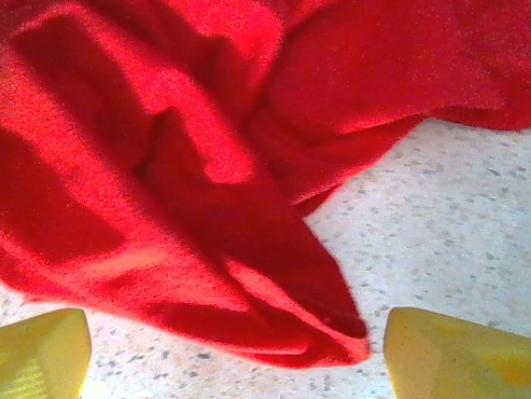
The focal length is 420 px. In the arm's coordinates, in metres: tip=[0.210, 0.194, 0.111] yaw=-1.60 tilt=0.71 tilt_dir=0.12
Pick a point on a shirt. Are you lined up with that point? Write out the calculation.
Shirt: pixel (315, 326)
Spot straight below the gripper: (256, 309)
Offset right in the picture ~ 0.021 m
Offset up in the picture ~ -0.007 m
Picture right, in the arm's axes = (cos(yaw), sin(yaw)) = (cos(-1.60), sin(-1.60)) = (-0.029, -1.000)
Picture up, in the arm's axes = (-sin(yaw), cos(yaw)) = (1.000, -0.029)
Move = offset right * picture right + offset up * picture up = 0.021 * (-0.029, -1.000) + (-0.007) * (1.000, -0.029) = (-0.008, -0.021) m
New position = tip + move = (0.210, 0.194) + (-0.008, -0.021) = (0.202, 0.173) m
Length of the move = sqrt((-0.008)**2 + (-0.021)**2) = 0.022 m
Lined up (within 0.02 m)? 0.022 >= 0.02, so no
